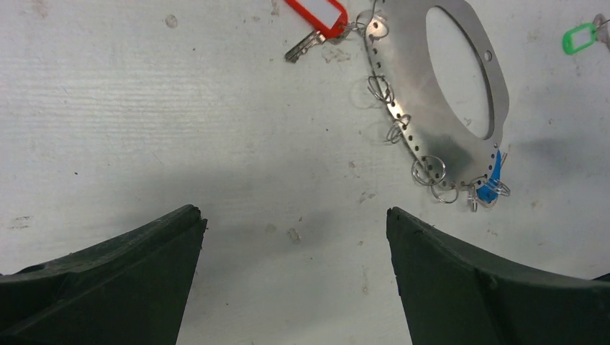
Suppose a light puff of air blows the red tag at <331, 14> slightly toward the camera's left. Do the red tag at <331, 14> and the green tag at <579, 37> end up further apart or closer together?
further apart
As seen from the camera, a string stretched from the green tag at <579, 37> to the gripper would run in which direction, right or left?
left
